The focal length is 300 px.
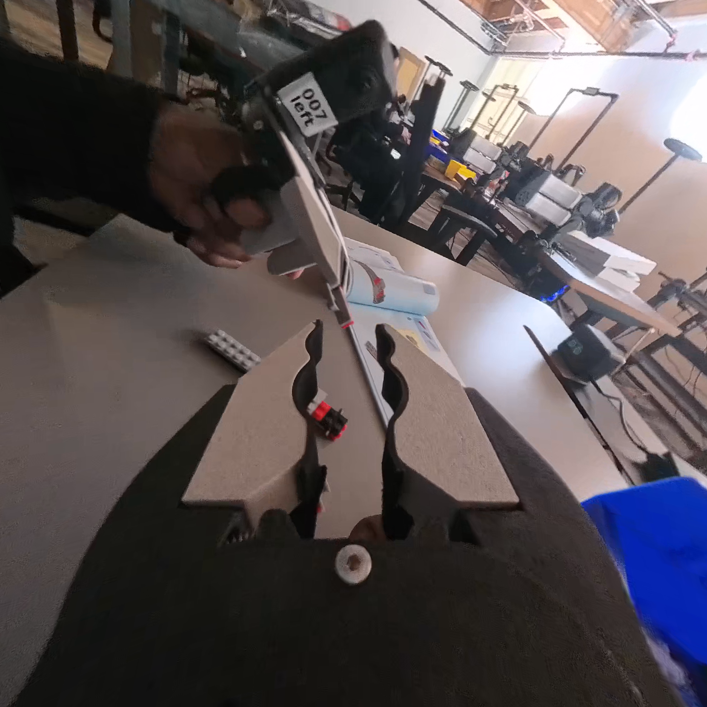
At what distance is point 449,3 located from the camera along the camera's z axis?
5028 millimetres

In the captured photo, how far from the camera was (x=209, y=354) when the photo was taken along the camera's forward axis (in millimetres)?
224

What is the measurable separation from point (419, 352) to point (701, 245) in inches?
180.60

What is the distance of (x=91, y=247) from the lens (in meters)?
0.244

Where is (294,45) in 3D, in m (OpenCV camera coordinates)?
(-0.244, -1.272, 1.269)

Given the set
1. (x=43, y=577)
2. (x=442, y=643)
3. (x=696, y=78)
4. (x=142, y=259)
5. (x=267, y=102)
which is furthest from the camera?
(x=696, y=78)

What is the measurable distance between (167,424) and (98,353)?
0.214 ft

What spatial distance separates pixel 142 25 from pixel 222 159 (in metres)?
2.180

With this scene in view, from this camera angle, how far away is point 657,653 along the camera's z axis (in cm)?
20.1

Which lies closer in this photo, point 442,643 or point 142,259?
point 442,643

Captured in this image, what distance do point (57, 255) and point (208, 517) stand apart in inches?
11.01

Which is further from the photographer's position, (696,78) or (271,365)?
(696,78)

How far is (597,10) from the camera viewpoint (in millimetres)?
4007

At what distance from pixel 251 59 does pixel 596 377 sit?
1.740 metres

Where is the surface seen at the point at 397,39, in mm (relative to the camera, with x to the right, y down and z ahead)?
(724, -5162, 5030)

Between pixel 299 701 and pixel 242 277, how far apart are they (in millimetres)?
305

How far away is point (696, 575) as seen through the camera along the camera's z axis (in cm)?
20.3

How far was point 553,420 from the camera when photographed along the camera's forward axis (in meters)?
0.368

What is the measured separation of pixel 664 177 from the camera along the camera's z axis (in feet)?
11.042

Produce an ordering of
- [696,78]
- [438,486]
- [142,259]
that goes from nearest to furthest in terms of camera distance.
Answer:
[438,486] → [142,259] → [696,78]

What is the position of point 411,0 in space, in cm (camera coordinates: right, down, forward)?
(93.4, -563.2, 489.9)

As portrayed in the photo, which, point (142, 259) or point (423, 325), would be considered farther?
point (423, 325)

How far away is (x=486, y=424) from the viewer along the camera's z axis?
8.3cm
